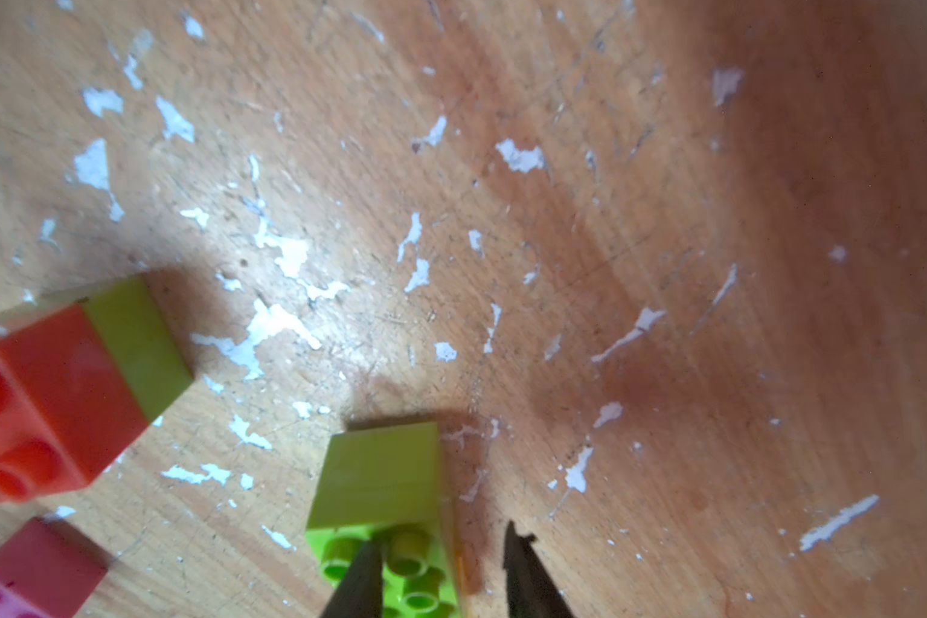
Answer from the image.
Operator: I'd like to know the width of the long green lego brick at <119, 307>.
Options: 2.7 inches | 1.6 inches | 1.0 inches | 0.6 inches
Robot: 0.6 inches
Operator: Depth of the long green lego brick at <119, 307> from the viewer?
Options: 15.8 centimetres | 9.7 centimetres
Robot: 9.7 centimetres
